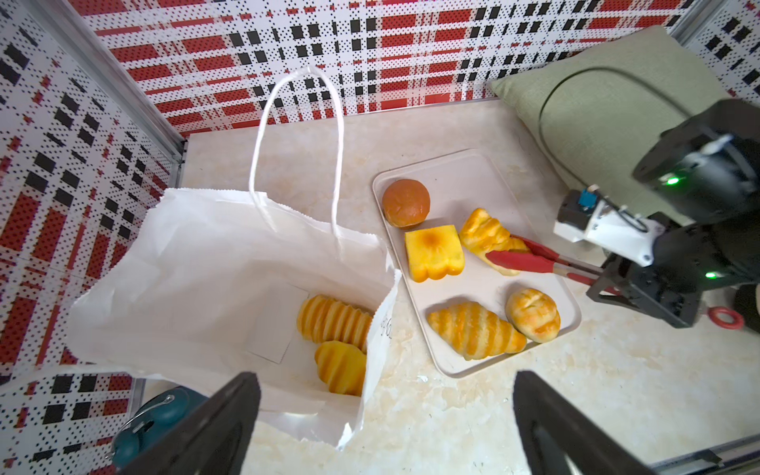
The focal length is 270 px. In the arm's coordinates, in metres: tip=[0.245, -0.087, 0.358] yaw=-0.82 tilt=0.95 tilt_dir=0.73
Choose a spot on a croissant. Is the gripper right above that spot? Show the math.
Croissant: at (479, 335)
Spot straight below the gripper: (376, 384)
Gap right in the image: about 0.149 m
Gap up in the image: about 0.060 m
Image right, in the arm's axes = (cos(yaw), sin(yaw)) = (cos(-0.82), sin(-0.82)) = (0.682, -0.731)
Image up, in the arm's axes = (-sin(yaw), cos(yaw)) = (0.731, 0.682)
Move = gap right * image right + gap up * image up = 0.149 * (0.682, -0.731) + 0.060 * (0.731, 0.682) = (0.145, -0.068) m
Target = tip + move = (0.245, -0.087) + (0.145, -0.068) = (0.390, -0.155) m
Length of the move = sqrt(0.145^2 + (-0.068)^2) = 0.160 m
Lined up (within 0.02 m)? 0.160 >= 0.02, so no
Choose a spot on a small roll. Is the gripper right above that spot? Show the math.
Small roll: at (531, 307)
Spot straight below the gripper: (376, 384)
Gap right in the image: about 0.238 m
Gap up in the image: about 0.098 m
Image right, in the arm's axes = (cos(yaw), sin(yaw)) = (cos(-0.82), sin(-0.82)) = (0.682, -0.731)
Image up, in the arm's axes = (-sin(yaw), cos(yaw)) = (0.731, 0.682)
Move = gap right * image right + gap up * image up = 0.238 * (0.682, -0.731) + 0.098 * (0.731, 0.682) = (0.234, -0.107) m
Target = tip + move = (0.245, -0.087) + (0.234, -0.107) = (0.479, -0.194) m
Length of the move = sqrt(0.234^2 + (-0.107)^2) = 0.257 m
Lined up (within 0.02 m)? 0.257 >= 0.02, so no
